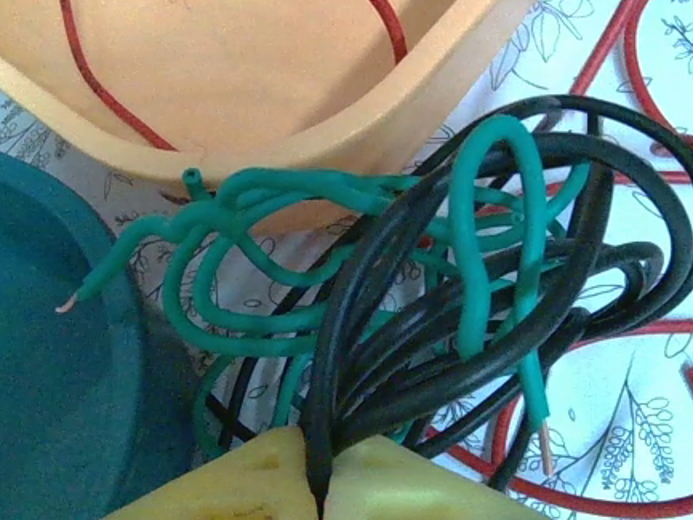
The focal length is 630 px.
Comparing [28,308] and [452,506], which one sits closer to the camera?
[452,506]

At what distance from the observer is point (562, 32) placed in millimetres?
186

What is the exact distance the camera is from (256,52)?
0.634ft

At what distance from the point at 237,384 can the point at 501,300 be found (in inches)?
3.41

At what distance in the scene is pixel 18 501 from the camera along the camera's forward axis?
6.26 inches

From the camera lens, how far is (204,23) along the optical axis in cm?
19.9

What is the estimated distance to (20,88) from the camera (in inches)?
4.80

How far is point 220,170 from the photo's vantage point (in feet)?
0.365

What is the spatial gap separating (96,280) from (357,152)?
0.053 metres

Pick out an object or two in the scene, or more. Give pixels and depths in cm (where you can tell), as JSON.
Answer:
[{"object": "green cable", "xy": [263, 263]}, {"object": "black cable", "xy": [434, 316]}, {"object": "orange tray", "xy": [276, 29], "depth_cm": 19.5}]

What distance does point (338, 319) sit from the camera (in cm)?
7.9

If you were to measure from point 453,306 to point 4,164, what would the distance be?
90 millimetres

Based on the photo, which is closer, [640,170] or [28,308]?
[640,170]

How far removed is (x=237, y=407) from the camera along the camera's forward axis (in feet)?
0.512

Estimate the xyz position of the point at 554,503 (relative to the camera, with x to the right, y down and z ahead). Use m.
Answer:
(0.048, 0.056, 0.147)

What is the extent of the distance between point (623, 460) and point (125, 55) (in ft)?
0.609

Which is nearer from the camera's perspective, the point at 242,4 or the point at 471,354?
the point at 471,354

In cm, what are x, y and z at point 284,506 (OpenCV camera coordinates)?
(-0.7, 2.8, 7.1)
